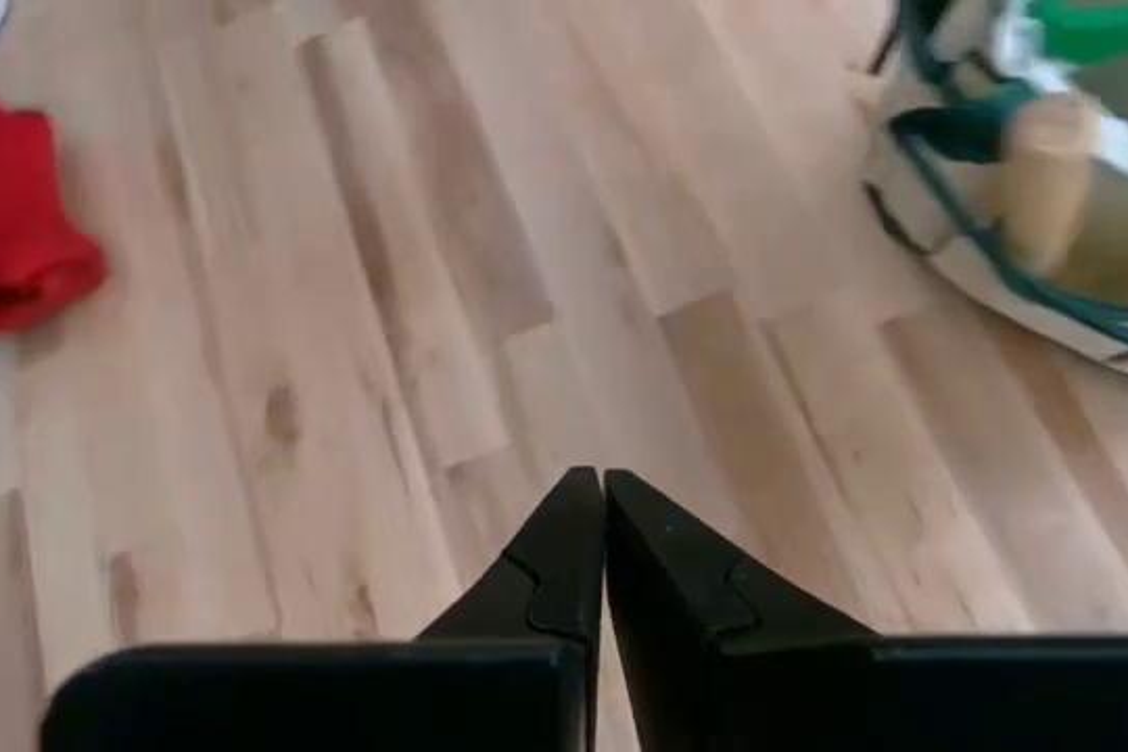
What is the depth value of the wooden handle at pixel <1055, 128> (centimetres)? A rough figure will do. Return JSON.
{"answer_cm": 18}
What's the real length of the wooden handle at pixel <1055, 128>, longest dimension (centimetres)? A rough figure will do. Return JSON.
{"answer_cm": 5}
